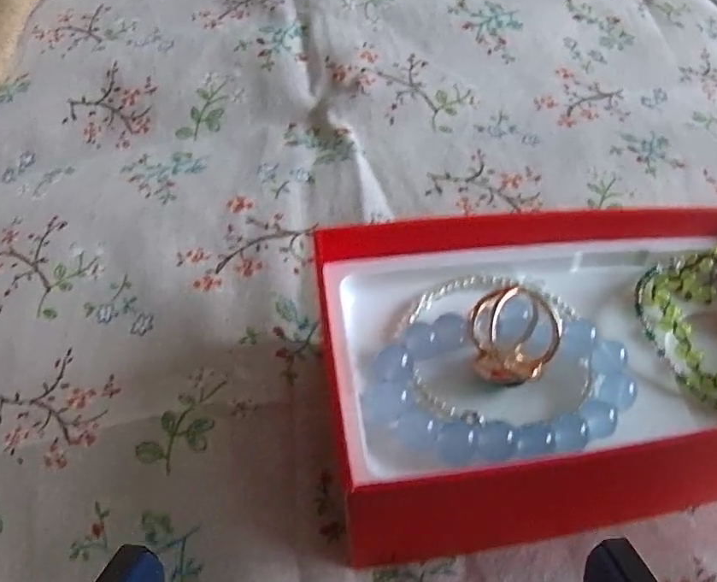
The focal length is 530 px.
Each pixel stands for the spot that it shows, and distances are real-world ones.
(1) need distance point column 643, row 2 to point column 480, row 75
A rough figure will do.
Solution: 169 millimetres
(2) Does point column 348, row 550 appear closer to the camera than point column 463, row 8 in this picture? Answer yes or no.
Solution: yes
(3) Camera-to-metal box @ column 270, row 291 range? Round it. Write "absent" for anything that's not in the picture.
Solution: absent
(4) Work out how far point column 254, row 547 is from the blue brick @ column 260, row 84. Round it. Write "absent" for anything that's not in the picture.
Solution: absent
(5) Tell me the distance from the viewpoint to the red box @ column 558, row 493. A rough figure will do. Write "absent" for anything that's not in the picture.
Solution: 155 millimetres
